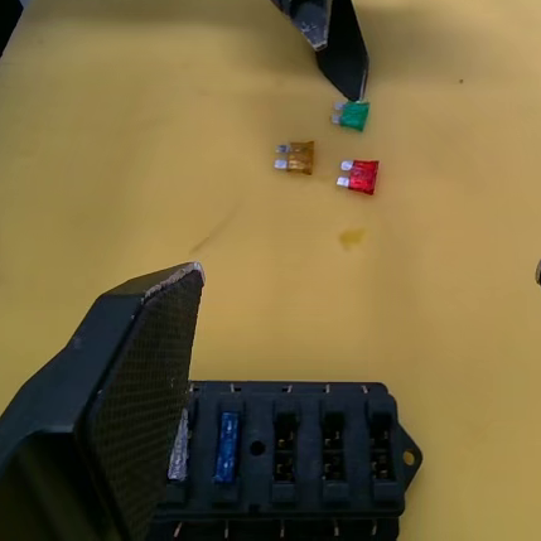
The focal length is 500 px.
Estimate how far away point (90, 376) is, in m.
0.061
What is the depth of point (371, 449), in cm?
16.1
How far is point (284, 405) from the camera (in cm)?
16.1
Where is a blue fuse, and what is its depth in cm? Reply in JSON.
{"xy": [227, 445], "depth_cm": 15.2}
